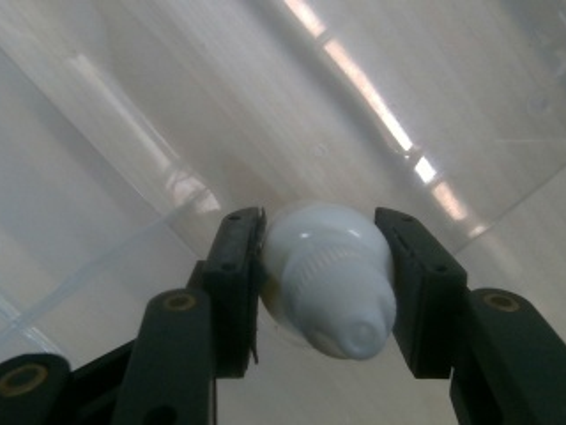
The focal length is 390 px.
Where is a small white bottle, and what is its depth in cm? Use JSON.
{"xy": [326, 294], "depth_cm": 7.2}
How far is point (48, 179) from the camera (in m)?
0.162
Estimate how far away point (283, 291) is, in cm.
8.0
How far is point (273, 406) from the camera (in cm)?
18.7
